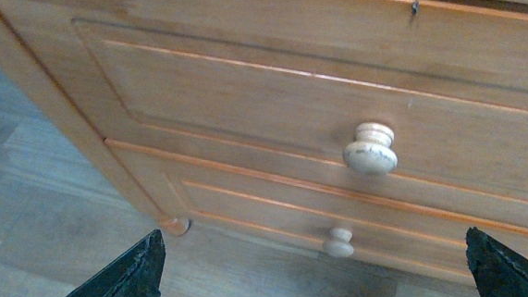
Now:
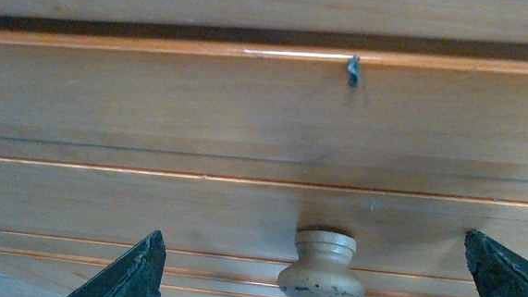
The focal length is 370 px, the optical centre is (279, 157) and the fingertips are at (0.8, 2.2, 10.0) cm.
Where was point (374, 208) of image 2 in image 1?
[410, 105]
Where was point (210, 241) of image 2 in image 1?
[293, 137]
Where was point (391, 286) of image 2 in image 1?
[411, 192]
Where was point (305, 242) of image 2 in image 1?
[362, 130]
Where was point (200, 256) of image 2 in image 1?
[277, 152]
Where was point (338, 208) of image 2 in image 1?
[387, 105]
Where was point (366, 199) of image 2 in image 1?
[406, 97]
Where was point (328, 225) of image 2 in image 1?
[379, 119]
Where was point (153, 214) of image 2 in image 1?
[267, 105]
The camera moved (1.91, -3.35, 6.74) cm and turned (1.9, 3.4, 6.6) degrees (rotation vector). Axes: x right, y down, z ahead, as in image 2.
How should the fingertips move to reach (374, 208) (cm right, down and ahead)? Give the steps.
In image 1: (410, 105)
Lens distortion: small
Corrected for the turn = (410, 105) rotated by (-1.9, -3.4, -6.6) degrees = (379, 105)
Parallax in y = 105 - 208 = -103 px
Pixels from centre = 105 - 157 = -52 px
Depth = (focal length * move down - pixels from centre * move ahead) / parallax = (370 * (-3.35) - (-52) * 6.74) / (-103) = (-1239.5 - (-350.48)) / (-103) = -889.02 / (-103) = 8.6 cm
Right of the camera = (x - centre x) * depth / focal length = (374 - 279) * 8.6 / 370 = 2.2 cm
Down from the camera = (y - centre y) * depth / focal length = (208 - 157) * 8.6 / 370 = 1.2 cm
Offset = (right, down, depth) - fingertips = (2.2, 1.2, 8.6) - (0.8, 2.2, 10.0) = (1.4, -1.0, -1.4) cm
Would the fingertips close on that exact spot? maybe
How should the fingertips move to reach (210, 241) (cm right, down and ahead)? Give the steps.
In image 1: (293, 137)
Lens distortion: small
Corrected for the turn = (293, 137) rotated by (-1.9, -3.4, -6.6) degrees = (269, 149)
Parallax in y = 149 - 241 = -92 px
Pixels from centre = 149 - 157 = -8 px
Depth = (focal length * move down - pixels from centre * move ahead) / parallax = (370 * (-3.35) - (-8) * 6.74) / (-92) = (-1239.5 - (-53.92)) / (-92) = -1185.58 / (-92) = 12.9 cm
Right of the camera = (x - centre x) * depth / focal length = (210 - 279) * 12.9 / 370 = -2.4 cm
Down from the camera = (y - centre y) * depth / focal length = (241 - 157) * 12.9 / 370 = 2.9 cm
Offset = (right, down, depth) - fingertips = (-2.4, 2.9, 12.9) - (0.8, 2.2, 10.0) = (-3.2, 0.7, 2.9) cm
Would the fingertips close on that exact spot? no
